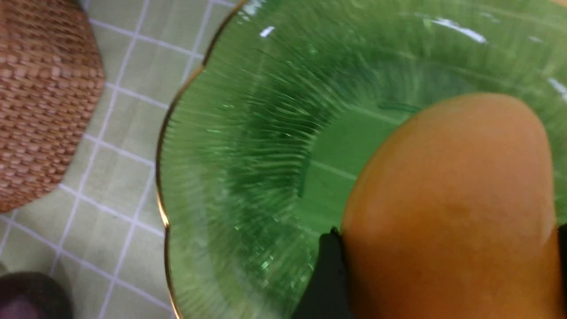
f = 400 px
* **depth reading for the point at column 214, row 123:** 22cm
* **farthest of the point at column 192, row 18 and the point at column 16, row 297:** the point at column 192, row 18
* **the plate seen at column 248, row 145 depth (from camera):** 23cm
